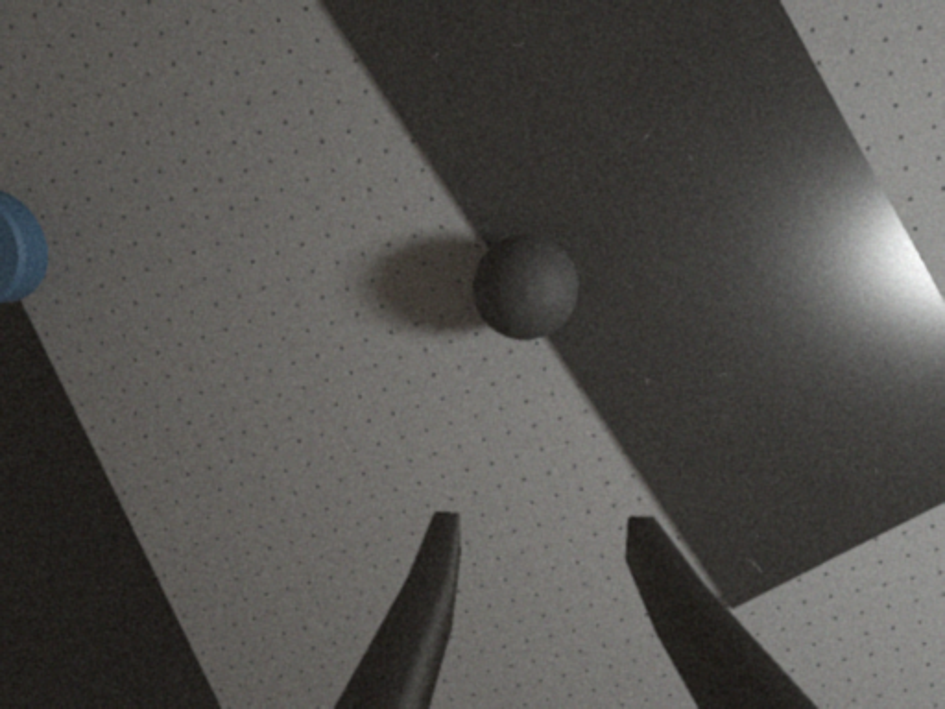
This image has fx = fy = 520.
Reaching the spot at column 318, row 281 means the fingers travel 148mm to the left, 33mm up and 302mm forward.
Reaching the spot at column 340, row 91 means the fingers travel 123mm to the left, 168mm up and 300mm forward.
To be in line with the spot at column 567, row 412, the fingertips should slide 47mm to the right.
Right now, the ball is 227mm from the gripper tips.
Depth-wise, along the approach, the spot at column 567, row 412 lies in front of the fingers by 299mm.
